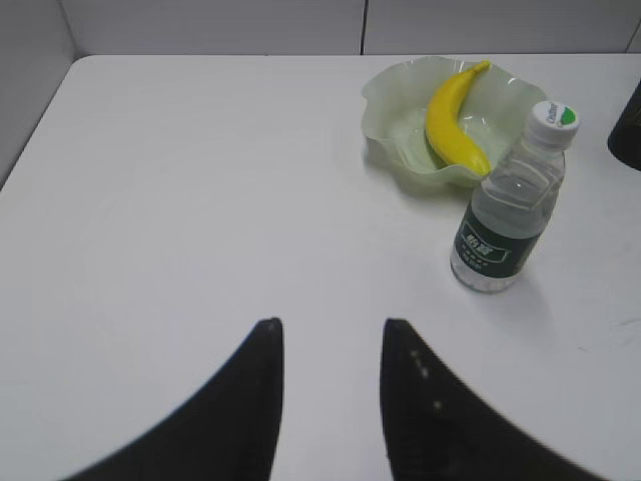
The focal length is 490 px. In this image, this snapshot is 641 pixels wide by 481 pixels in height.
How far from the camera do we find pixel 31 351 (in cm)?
37.3

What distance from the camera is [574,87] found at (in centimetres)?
65.8

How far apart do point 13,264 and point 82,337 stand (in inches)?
4.34

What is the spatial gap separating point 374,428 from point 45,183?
15.73 inches

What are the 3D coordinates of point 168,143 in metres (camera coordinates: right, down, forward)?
(-0.170, -0.090, 0.555)

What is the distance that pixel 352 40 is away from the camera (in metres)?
0.69

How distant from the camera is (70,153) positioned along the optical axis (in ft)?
1.77

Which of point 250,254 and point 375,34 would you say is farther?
point 375,34

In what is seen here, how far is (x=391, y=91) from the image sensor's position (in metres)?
0.57

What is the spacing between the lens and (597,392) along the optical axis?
35.9cm

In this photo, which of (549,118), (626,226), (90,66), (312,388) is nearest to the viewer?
(549,118)

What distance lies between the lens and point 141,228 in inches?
18.22

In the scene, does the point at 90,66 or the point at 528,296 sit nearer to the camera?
the point at 528,296

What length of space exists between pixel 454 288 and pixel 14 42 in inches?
20.45

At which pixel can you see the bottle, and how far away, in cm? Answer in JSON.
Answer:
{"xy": [506, 214], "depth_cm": 33.7}

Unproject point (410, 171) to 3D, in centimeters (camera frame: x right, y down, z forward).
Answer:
(9.1, -5.2, 49.7)

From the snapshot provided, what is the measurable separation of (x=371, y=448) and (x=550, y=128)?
0.753 feet

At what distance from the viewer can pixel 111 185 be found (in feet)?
1.65
